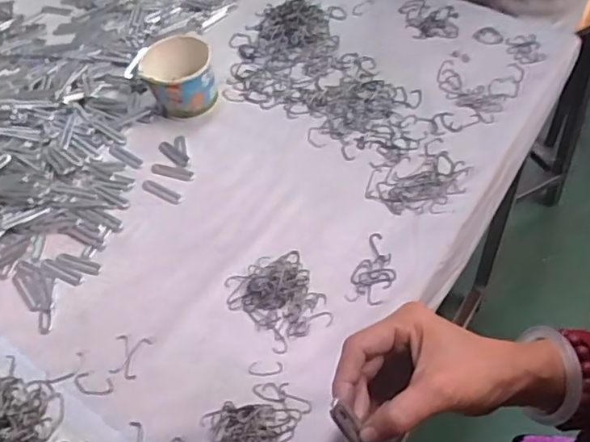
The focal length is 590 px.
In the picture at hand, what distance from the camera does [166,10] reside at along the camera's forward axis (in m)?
0.917

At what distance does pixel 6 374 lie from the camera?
0.588 m

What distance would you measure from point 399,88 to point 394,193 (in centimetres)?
18.5

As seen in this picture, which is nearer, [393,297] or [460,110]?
[393,297]

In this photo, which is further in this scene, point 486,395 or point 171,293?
point 171,293

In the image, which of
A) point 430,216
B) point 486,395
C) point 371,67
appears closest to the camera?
point 486,395

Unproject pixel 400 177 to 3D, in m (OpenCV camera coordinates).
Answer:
(0.125, -0.051, 0.694)

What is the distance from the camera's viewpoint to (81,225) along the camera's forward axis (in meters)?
0.694

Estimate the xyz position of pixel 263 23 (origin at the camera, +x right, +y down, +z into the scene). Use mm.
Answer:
(-48, -301, 899)

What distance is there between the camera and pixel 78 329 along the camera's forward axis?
61.8cm

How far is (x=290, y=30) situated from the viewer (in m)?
0.868

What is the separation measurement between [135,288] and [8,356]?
0.137 metres

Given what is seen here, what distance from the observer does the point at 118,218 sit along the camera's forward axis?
27.50 inches

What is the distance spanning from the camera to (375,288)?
610 millimetres

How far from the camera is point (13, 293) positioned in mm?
655

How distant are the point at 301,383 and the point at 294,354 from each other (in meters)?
0.030

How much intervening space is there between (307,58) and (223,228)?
30.8 cm

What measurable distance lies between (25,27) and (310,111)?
19.73 inches

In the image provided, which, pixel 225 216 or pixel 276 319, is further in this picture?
pixel 225 216

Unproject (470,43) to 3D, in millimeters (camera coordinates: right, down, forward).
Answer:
(255, -258, 844)

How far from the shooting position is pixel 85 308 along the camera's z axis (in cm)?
63.3

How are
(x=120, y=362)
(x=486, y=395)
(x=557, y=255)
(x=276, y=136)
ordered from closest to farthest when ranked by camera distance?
(x=486, y=395)
(x=120, y=362)
(x=276, y=136)
(x=557, y=255)

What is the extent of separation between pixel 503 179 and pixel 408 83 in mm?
189
